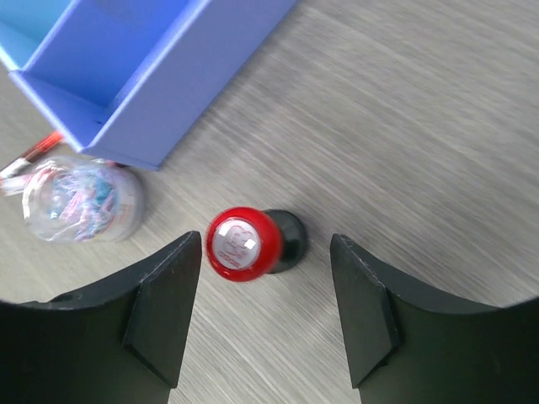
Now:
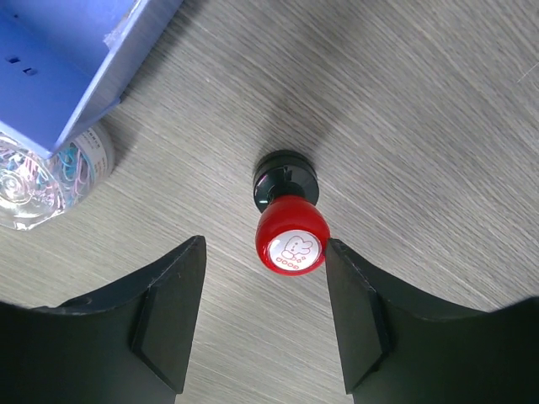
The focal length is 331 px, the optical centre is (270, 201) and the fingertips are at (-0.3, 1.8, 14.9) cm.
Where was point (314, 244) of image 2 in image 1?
[253, 236]
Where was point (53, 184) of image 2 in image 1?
[84, 209]
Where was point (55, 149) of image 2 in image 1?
[89, 147]
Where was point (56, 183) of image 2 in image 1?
[86, 208]
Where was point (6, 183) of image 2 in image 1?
[51, 198]
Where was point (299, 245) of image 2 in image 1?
[238, 236]
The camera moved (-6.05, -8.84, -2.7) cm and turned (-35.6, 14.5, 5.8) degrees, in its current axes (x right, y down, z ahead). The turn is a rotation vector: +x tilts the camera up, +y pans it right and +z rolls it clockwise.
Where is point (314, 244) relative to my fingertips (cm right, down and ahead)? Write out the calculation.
Same point in image 1: (253, 236)
Lens distortion: small
Corrected for the turn = (253, 236) rotated by (35.6, -14.5, -5.8) degrees = (146, 15)
Shift in y = 15 − 244 = -229 px
Pixels from centre = 15 − 201 = -186 px
Depth = (focal length × move down − pixels from centre × move ahead) / shift = (331 × (-8.84) − (-186) × (-2.7)) / (-229) = (-2926.04 − 502.2) / (-229) = -3428.24 / (-229) = 15.0 cm
Right of the camera = (x − centre x) × depth / focal length = (314 − 270) × 15.0 / 331 = 2.0 cm
Down from the camera = (y − centre y) × depth / focal length = (244 − 201) × 15.0 / 331 = 1.9 cm
Offset = (right, down, depth) − fingertips = (2.0, 1.9, 15.0) − (-0.3, 1.8, 14.9) = (2.3, 0.1, 0.1) cm
Between the fingers? maybe
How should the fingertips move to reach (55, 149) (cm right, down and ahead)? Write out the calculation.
Same point in image 1: (89, 147)
Lens distortion: small
Corrected for the turn = (89, 147) rotated by (35.6, -14.5, -5.8) degrees = (-186, -145)
Shift in y = -145 − 149 = -294 px
Pixels from centre = -145 − 201 = -346 px
Depth = (focal length × move down − pixels from centre × move ahead) / shift = (331 × (-8.84) − (-346) × (-2.7)) / (-294) = (-2926.04 − 934.2) / (-294) = -3860.24 / (-294) = 13.1 cm
Right of the camera ≈ -8.7 cm
Down from the camera ≈ -2.1 cm
Offset = (right, down, depth) − fingertips = (-8.7, -2.1, 13.1) − (-0.3, 1.8, 14.9) = (-8.4, -3.9, -1.8) cm
Between the fingers? no
